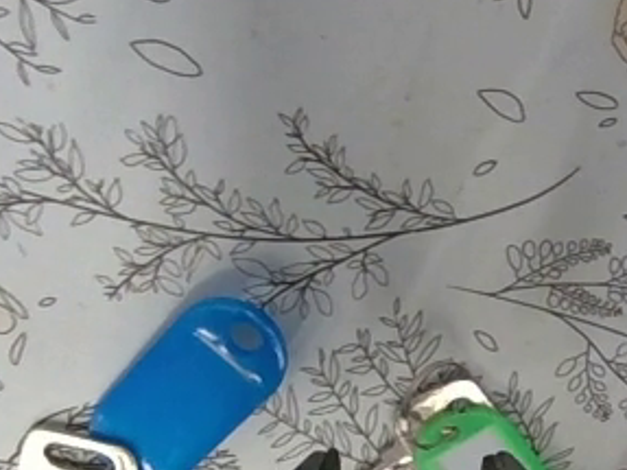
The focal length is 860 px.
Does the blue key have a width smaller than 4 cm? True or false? True.
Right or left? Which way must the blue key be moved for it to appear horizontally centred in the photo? right
